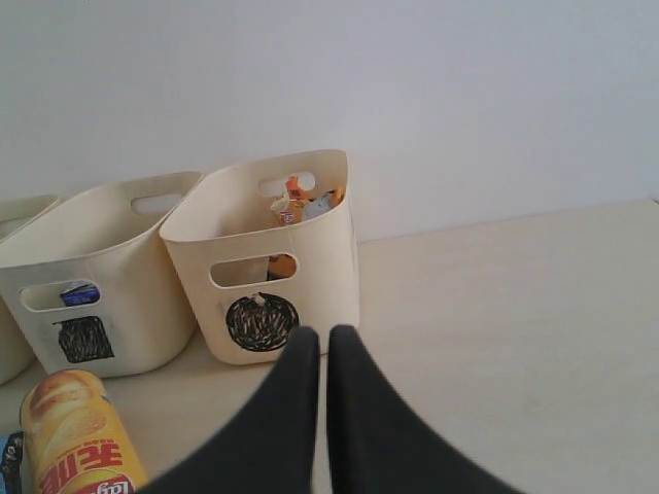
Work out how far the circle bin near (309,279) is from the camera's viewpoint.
45.2 centimetres or so.
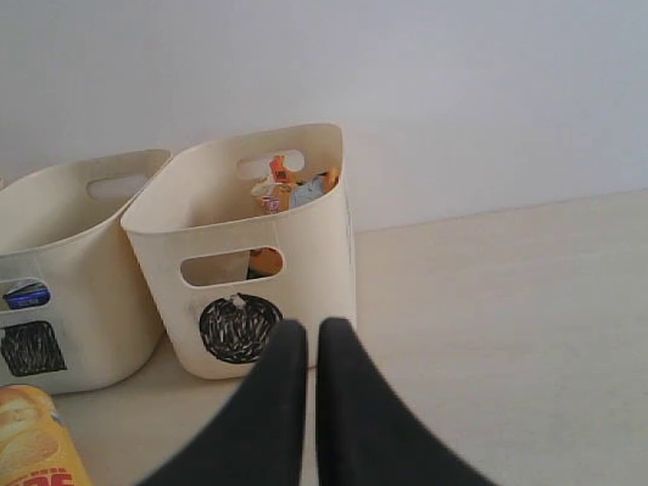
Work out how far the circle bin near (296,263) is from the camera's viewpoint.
44.9 centimetres or so.
